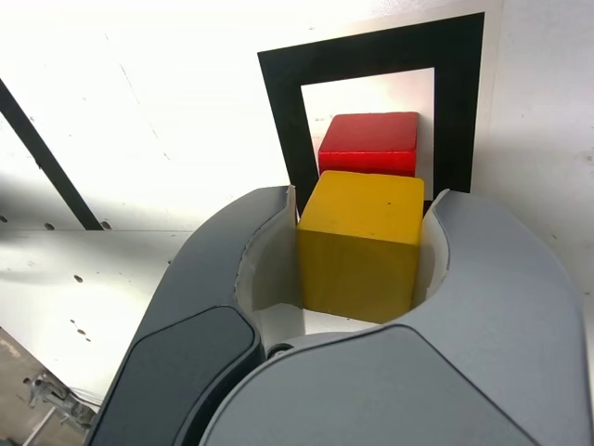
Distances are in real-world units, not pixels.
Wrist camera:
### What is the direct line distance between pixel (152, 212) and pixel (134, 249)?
Best guess: 5.4 centimetres.

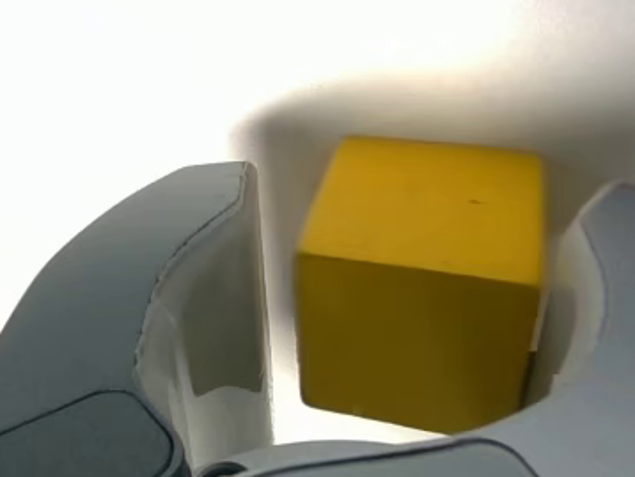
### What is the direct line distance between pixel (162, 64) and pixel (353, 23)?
Best guess: 4.3 centimetres.

